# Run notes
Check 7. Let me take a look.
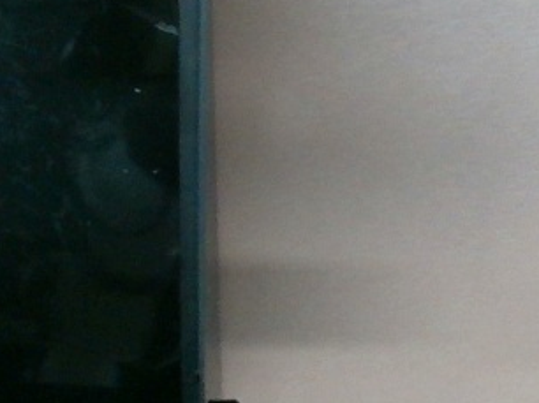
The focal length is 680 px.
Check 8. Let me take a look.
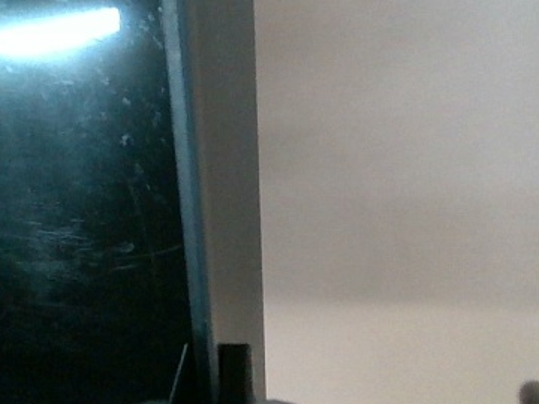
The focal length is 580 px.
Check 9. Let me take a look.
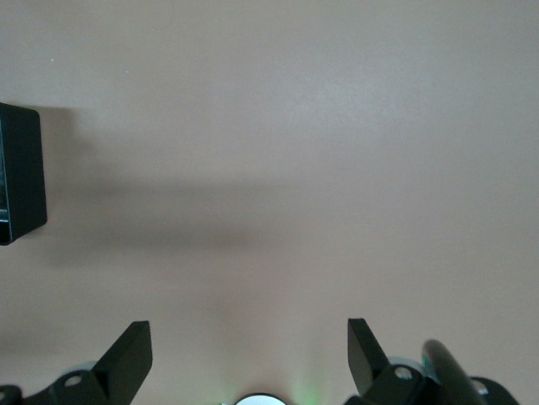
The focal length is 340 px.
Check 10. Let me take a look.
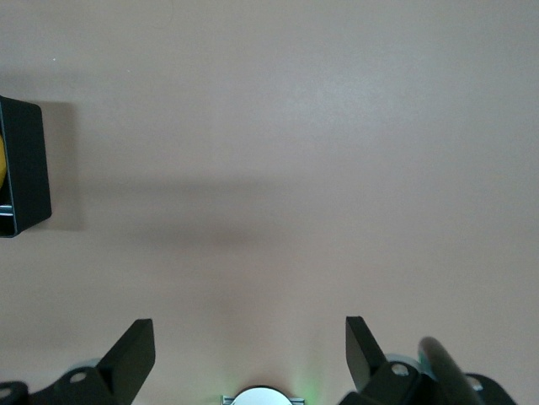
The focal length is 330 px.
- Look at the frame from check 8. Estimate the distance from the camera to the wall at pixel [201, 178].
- 11.3 cm
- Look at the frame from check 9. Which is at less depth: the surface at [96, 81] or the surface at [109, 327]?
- the surface at [96, 81]
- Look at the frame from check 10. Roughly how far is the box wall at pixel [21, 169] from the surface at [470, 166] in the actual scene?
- 79.9 cm
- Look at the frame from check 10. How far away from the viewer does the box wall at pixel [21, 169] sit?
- 55.2 cm
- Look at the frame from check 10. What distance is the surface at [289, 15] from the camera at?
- 56.3 cm
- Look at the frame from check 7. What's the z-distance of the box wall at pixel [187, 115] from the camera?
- 10.2 cm
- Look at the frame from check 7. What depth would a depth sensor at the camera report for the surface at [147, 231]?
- 20.5 cm
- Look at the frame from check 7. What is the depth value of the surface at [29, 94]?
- 18.9 cm
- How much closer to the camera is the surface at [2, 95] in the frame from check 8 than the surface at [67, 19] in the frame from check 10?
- 38.1 cm
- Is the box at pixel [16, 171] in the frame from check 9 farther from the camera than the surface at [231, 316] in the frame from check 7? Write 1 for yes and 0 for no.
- 1
